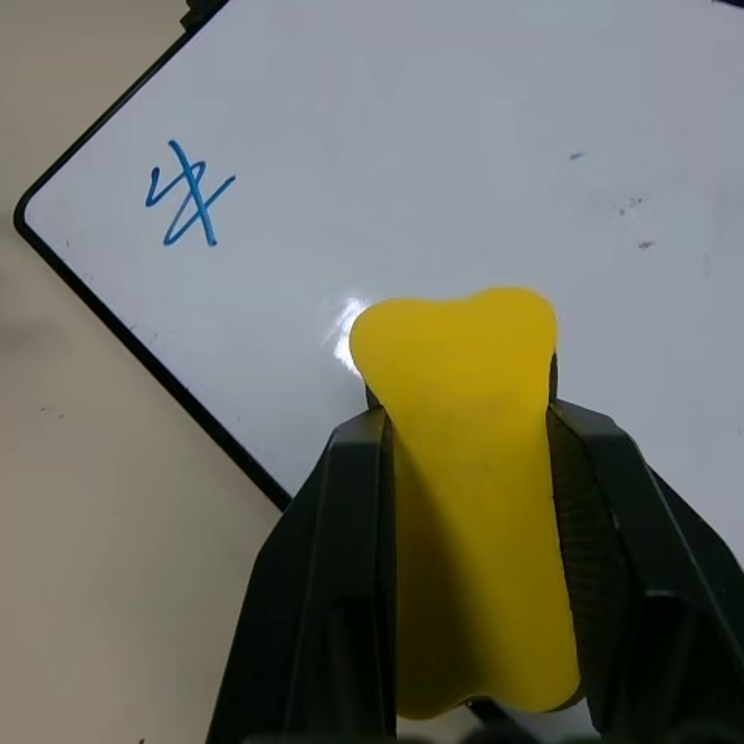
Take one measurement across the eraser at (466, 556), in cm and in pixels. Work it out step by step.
Actual size ≈ 6.3 cm
Edge pixels: (450, 300), (475, 696)
Size in pixels = √((475 - 450)² + (696 - 300)²) = 397 px
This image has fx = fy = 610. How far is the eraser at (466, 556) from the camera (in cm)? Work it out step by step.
Distance from the camera = focal length × actual size / size in pixels = 610 × 6.3 / 397 = 9.7 cm
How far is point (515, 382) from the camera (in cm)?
9.8
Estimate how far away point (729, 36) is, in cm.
18.2
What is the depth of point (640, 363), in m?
0.154
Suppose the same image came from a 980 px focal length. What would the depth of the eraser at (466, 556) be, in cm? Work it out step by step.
Distance from the camera = focal length × actual size / size in pixels = 980 × 6.3 / 397 = 15.6 cm
